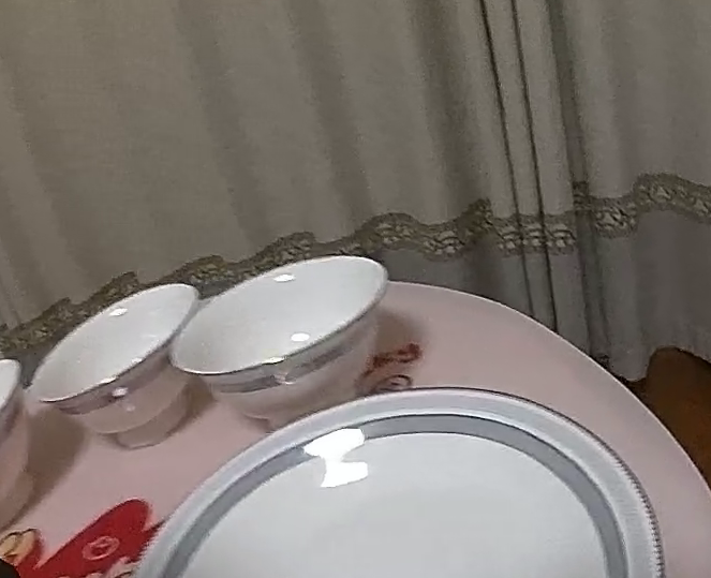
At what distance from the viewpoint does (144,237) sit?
1.391m

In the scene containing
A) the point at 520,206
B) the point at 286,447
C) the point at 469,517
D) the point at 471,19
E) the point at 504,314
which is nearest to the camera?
the point at 469,517

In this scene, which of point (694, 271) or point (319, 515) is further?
point (694, 271)

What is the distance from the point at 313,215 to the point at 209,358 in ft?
3.192

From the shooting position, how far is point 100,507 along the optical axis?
0.335 metres

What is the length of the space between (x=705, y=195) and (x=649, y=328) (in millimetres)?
298

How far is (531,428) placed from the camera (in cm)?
23.9

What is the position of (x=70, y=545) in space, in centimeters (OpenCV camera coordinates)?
(-16.0, 12.4, 31.5)

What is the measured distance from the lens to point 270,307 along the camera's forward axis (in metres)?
0.363

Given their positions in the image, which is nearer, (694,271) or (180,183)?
(694,271)

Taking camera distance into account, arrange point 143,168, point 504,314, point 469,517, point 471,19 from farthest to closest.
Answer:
point 143,168 → point 471,19 → point 504,314 → point 469,517

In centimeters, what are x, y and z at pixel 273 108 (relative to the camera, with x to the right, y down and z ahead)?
(-16.0, -33.3, 118.9)

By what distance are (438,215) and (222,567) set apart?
1008 mm

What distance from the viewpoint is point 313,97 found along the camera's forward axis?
3.812 feet

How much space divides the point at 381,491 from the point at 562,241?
0.950 meters

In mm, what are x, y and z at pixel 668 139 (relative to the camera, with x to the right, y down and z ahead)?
(510, -276, 1026)

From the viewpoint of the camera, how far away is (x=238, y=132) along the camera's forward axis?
1.228 meters

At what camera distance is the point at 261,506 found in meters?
0.261

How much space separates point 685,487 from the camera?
225mm

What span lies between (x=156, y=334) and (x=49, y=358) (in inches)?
2.84

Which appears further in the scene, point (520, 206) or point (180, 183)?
point (180, 183)

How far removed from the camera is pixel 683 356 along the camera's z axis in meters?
1.254

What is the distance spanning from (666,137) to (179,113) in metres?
0.883
